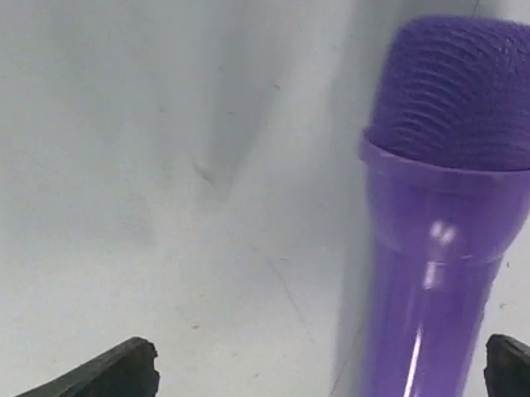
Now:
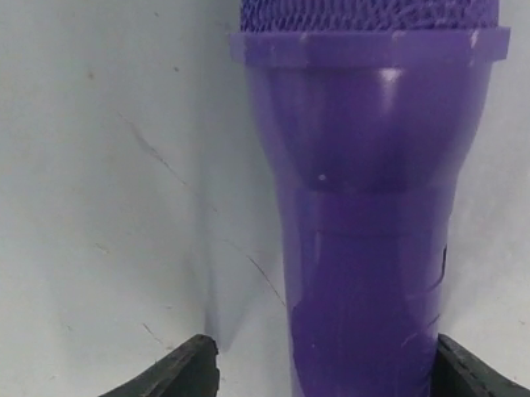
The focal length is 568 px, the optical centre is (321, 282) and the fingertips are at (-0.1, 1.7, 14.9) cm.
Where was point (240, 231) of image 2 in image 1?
[268, 242]
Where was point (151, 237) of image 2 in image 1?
[192, 239]
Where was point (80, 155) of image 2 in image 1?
[143, 172]
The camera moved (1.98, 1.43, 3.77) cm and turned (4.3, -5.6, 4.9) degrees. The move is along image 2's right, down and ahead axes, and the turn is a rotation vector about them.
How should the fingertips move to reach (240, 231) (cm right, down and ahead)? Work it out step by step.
In image 1: (268, 242)
Lens distortion: small
Without the rotation = (268, 242) rotated by (-4.3, 5.6, -4.9) degrees = (322, 287)
Disparity in x = 322 - 240 = 82 px
Pixels from centre = 322 - 321 = 1 px
Depth = (focal length * move right - pixels from centre * move ahead) / disparity = (568 * 1.98 - 1 * 3.77) / 82 = (1124.64 - 3.77) / 82 = 1120.87 / 82 = 13.7 cm
Right of the camera = (x - centre x) * depth / focal length = (240 - 321) * 13.7 / 568 = -2.0 cm
Down from the camera = (y - centre y) * depth / focal length = (231 - 282) * 13.7 / 568 = -1.2 cm
Offset = (right, down, depth) - fingertips = (-2.0, -1.2, 13.7) - (-0.1, 1.7, 14.9) = (-1.9, -2.9, -1.2) cm
Between the fingers? no
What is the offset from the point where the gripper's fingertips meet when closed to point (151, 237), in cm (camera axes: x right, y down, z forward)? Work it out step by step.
In image 1: (192, 239)
Lens distortion: small
Without the rotation = (192, 239) rotated by (-4.3, 5.6, -4.9) degrees = (248, 291)
Disparity in x = 248 - 151 = 97 px
Pixels from centre = 248 - 321 = -73 px
Depth = (focal length * move right - pixels from centre * move ahead) / disparity = (568 * 1.98 - (-73) * 3.77) / 97 = (1124.64 - (-275.21)) / 97 = 1399.85 / 97 = 14.4 cm
Right of the camera = (x - centre x) * depth / focal length = (151 - 321) * 14.4 / 568 = -4.3 cm
Down from the camera = (y - centre y) * depth / focal length = (237 - 282) * 14.4 / 568 = -1.1 cm
Offset = (right, down, depth) - fingertips = (-4.3, -1.1, 14.4) - (-0.1, 1.7, 14.9) = (-4.2, -2.8, -0.5) cm
Between the fingers? no
